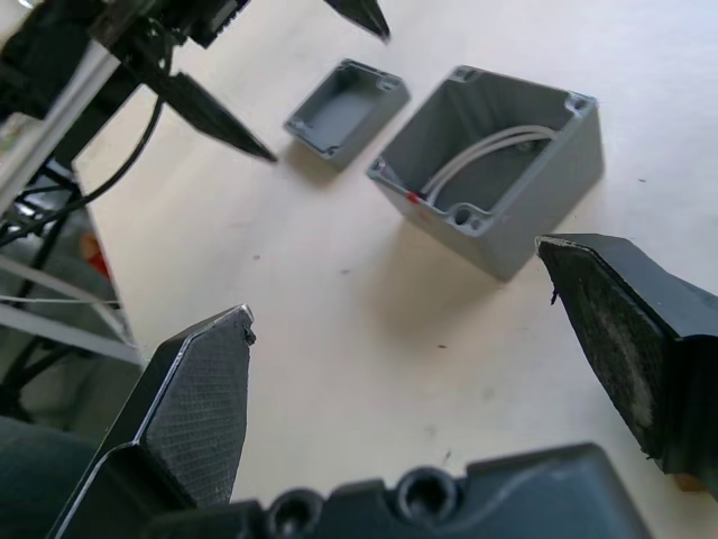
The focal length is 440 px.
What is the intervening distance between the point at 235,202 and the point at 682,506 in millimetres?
290

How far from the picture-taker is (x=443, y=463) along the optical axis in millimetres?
164

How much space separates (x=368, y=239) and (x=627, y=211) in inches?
4.81

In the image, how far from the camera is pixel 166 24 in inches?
8.78

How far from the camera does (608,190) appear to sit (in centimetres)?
18.7

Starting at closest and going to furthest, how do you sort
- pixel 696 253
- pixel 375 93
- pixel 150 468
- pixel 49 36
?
pixel 150 468
pixel 696 253
pixel 49 36
pixel 375 93

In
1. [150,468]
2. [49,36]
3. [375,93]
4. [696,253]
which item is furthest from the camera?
[375,93]

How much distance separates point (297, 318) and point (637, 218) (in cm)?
16.3

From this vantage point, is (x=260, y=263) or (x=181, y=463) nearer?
(x=181, y=463)

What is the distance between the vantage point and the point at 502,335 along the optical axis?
0.18 meters

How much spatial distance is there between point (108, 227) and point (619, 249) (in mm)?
410

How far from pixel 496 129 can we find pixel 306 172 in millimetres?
131

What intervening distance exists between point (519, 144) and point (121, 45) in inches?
8.06

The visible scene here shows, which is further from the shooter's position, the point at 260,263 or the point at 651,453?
the point at 260,263

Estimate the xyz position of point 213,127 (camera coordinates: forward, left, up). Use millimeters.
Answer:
(241, 81, 76)

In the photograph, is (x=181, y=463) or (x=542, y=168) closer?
(x=181, y=463)

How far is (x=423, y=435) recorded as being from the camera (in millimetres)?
173

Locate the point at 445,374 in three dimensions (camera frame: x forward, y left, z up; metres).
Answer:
(0.181, -0.035, -0.045)

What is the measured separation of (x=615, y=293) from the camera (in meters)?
0.07

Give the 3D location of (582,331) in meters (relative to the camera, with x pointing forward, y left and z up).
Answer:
(0.090, -0.046, -0.014)

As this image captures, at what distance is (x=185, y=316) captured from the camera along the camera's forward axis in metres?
0.28

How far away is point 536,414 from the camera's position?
0.518 feet

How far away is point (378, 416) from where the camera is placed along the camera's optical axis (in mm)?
185
